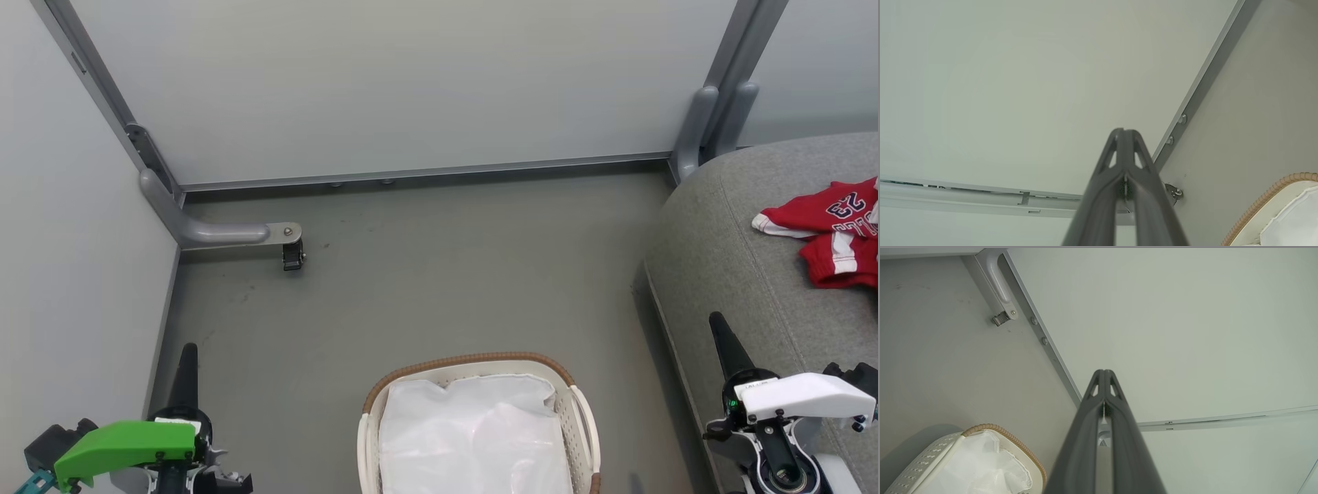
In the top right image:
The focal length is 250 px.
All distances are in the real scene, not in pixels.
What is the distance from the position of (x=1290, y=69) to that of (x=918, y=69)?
85.9 centimetres

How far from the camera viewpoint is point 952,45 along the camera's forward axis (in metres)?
0.595

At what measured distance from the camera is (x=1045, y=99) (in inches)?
27.97

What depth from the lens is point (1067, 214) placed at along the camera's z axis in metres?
0.855

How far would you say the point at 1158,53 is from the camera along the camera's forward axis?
658 mm

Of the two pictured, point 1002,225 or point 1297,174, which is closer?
point 1297,174

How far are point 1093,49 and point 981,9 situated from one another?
26.9 centimetres

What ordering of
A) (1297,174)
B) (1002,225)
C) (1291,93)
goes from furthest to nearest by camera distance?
(1002,225), (1291,93), (1297,174)

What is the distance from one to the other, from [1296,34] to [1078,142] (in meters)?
0.643

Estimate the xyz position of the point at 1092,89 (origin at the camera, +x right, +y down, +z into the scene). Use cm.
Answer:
(-1.8, -9.4, 70.6)

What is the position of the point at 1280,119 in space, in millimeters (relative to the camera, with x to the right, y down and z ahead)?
(395, -8, 509)

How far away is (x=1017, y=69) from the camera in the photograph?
0.649 m

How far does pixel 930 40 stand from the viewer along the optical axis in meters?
0.582

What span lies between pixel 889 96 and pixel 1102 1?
587 mm

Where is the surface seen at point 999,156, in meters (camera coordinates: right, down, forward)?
(-0.314, 0.107, 0.816)

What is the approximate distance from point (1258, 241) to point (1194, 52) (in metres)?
0.474

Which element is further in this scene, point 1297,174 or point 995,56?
point 995,56

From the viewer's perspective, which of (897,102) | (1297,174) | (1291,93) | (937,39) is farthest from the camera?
(897,102)

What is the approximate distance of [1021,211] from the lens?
2.681 ft

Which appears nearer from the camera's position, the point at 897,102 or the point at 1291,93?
the point at 1291,93

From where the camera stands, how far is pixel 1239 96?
632mm

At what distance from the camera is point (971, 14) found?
561 mm

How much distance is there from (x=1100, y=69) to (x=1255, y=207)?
1.556 ft
